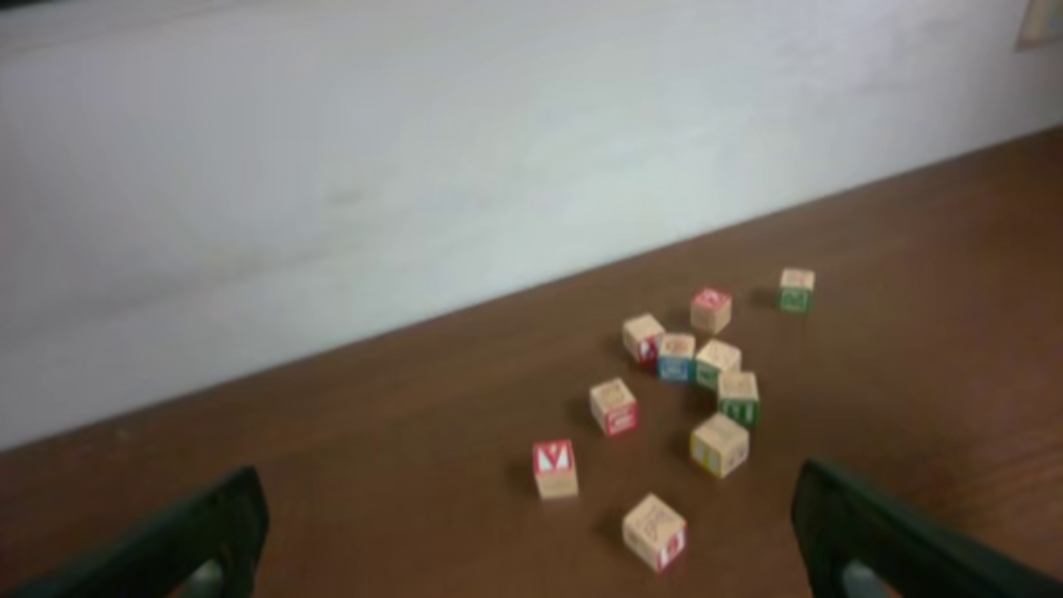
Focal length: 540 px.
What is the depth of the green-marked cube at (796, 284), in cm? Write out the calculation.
Real span: about 4.2 cm
Edges: (793, 310), (799, 269)
Span in pixels = sqrt((799 - 793)^2 + (310 - 269)^2) = 41 px
Depth = focal length * real span / span in pixels = 540 * 4.2 / 41 = 55.3 cm
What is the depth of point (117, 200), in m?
0.50
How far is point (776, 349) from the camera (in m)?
0.51
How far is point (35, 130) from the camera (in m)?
0.46
